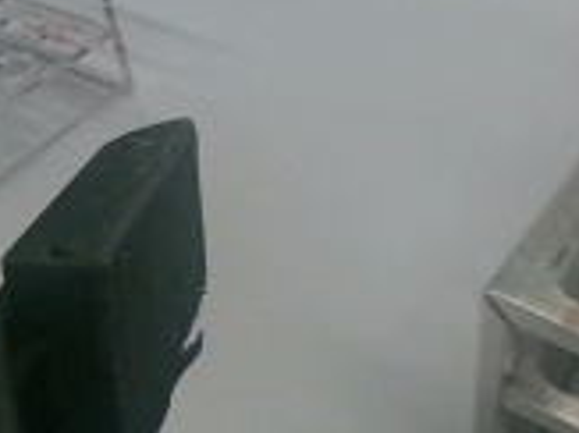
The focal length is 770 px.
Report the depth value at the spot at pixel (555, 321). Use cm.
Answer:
14.3 cm
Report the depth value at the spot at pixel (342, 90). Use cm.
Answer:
32.3 cm
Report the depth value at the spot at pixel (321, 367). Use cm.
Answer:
22.8 cm
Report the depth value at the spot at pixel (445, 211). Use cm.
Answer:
26.6 cm
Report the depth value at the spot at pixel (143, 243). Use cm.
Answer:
8.1 cm
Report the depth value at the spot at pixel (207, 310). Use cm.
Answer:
24.8 cm
